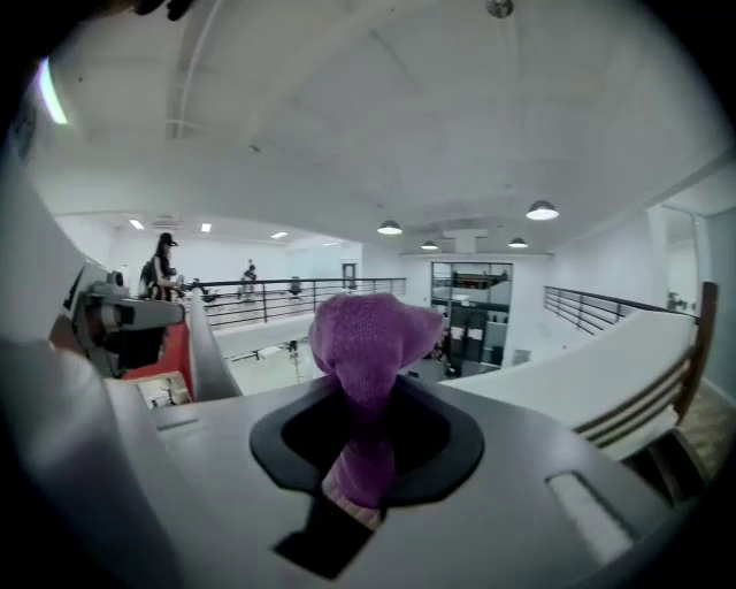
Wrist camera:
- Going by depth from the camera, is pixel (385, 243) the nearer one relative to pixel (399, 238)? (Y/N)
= Y.
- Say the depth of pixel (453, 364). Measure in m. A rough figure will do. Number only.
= 5.5
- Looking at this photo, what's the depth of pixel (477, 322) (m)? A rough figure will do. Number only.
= 6.7
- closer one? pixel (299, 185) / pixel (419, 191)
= pixel (299, 185)
